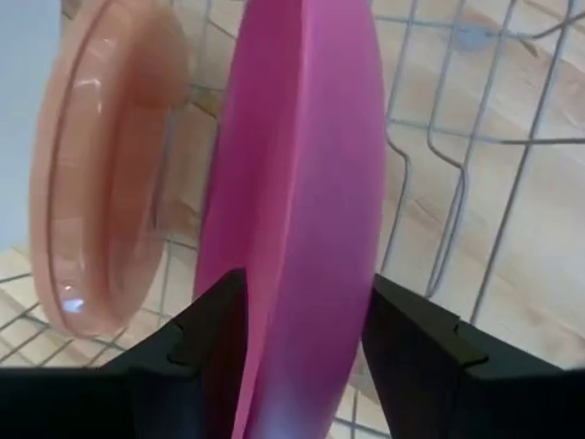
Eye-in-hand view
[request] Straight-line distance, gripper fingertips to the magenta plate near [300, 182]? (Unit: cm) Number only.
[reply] 5.0
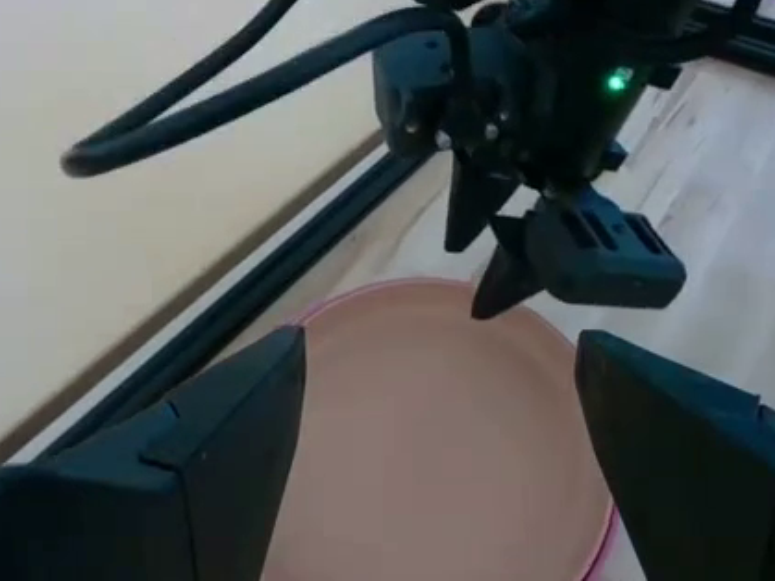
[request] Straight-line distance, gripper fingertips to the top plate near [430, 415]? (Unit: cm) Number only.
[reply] 25.8
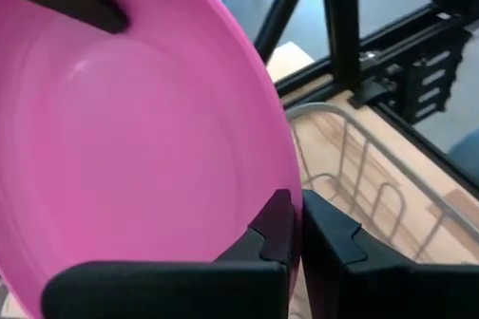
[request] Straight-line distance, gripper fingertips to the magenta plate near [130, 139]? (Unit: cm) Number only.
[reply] 9.2
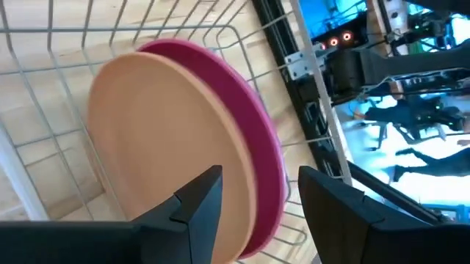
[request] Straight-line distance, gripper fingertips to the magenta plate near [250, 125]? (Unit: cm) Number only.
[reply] 4.9
